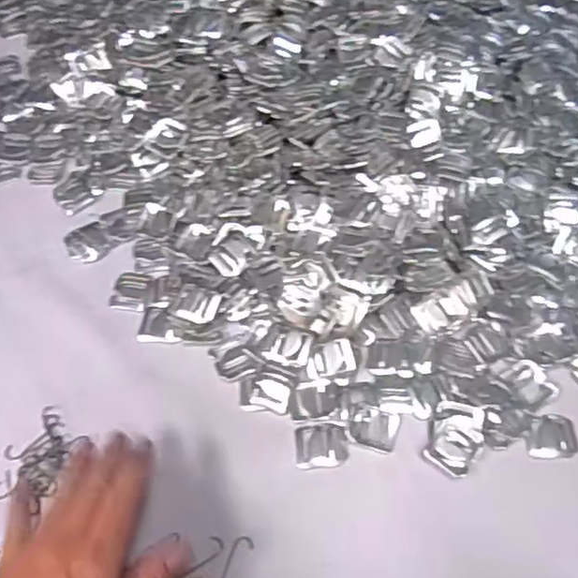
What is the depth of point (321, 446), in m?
0.457
